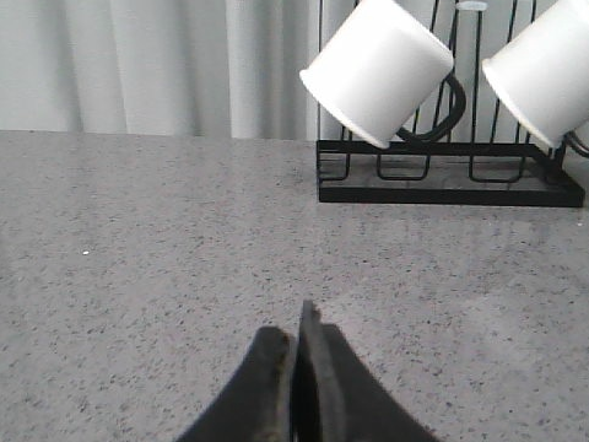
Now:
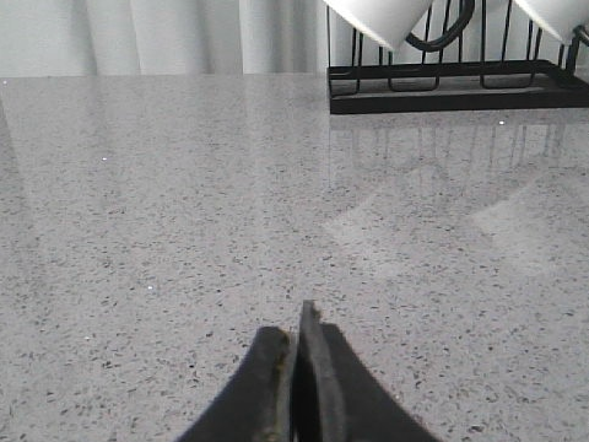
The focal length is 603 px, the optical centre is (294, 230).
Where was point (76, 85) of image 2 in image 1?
[60, 139]
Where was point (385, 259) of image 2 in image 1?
hidden
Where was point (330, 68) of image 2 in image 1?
[319, 141]
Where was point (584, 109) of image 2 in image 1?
[572, 211]
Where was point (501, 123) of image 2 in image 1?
[488, 223]
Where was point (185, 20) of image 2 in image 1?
[175, 83]
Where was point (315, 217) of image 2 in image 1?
hidden
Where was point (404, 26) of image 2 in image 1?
[393, 127]
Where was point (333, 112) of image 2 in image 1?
[321, 198]
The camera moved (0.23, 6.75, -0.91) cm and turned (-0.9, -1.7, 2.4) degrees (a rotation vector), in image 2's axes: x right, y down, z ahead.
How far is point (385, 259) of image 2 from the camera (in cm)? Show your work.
Match in image 1: hidden, so can't triangulate
Depth by eye ≈ 30.2 cm
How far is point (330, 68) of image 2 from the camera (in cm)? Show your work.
Match in image 1: (319, 141)
Lens distortion: small
Corrected for the turn = (319, 141) rotated by (0.9, 1.7, -2.4) degrees = (333, 130)
Shift in y = 130 - 68 = 62 px
Pixels from centre = 130 - 230 = -100 px
Depth = (focal length · move down - pixels from centre · move ahead) / shift = (603 · 6.75 - (-100) · (-0.91)) / 62 = (4070.25 - 91) / 62 = 3979.25 / 62 = 64.2 cm
